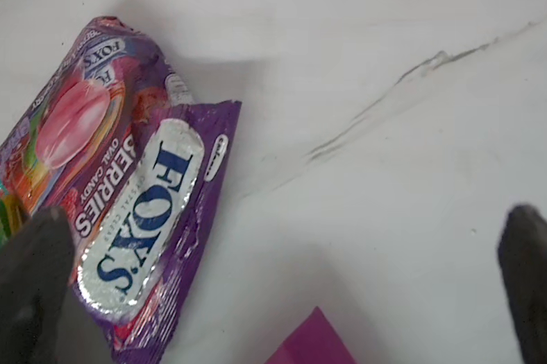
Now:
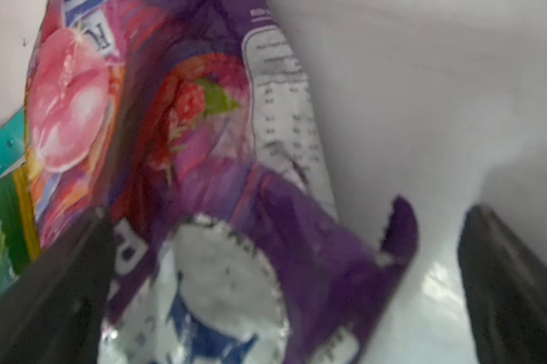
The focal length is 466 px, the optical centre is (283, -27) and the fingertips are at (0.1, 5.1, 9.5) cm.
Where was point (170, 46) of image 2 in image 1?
[137, 80]
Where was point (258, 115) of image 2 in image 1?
[176, 102]
